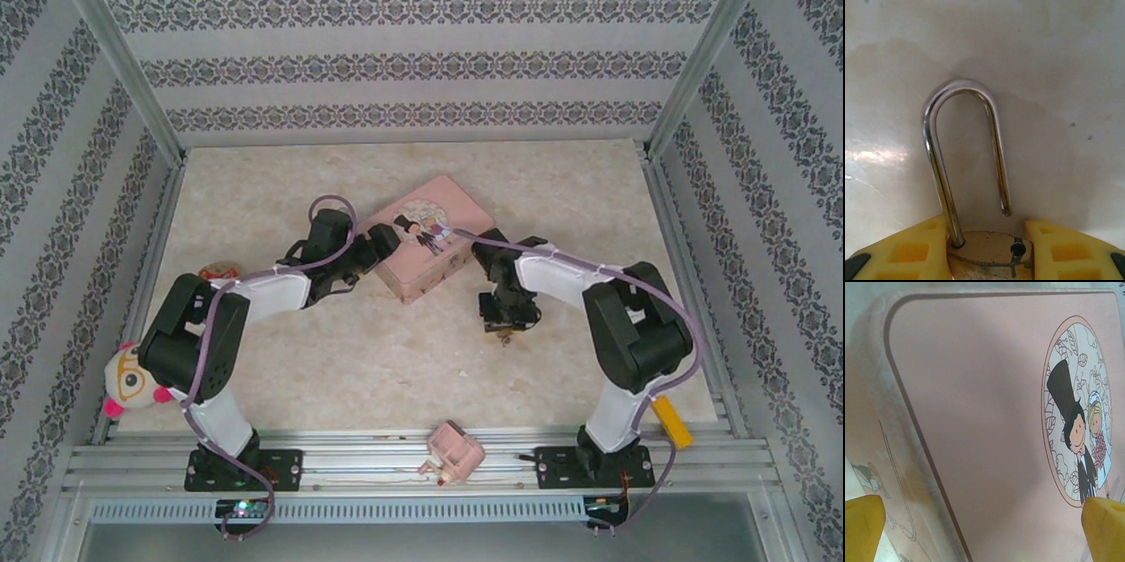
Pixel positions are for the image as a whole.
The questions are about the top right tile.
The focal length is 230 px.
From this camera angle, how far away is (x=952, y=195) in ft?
0.280

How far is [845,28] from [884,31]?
0.010 m

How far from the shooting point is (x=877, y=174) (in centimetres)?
8.1

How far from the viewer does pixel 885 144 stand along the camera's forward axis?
76mm

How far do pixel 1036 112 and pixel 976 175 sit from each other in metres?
0.030

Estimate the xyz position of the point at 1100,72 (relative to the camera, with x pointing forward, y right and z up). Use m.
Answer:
(0.066, 0.033, 0.020)

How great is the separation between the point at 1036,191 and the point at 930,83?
0.174 feet

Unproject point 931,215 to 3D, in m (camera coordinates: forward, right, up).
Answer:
(0.090, -0.021, -0.030)

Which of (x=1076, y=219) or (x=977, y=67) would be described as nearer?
(x=977, y=67)

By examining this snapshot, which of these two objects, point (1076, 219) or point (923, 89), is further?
point (1076, 219)

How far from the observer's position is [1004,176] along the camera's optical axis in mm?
81

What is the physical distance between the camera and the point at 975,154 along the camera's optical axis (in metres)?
0.078

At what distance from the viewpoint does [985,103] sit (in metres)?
0.070

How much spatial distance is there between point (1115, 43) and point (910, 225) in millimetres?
95

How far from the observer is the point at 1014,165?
8.0 centimetres

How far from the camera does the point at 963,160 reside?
7.9 centimetres
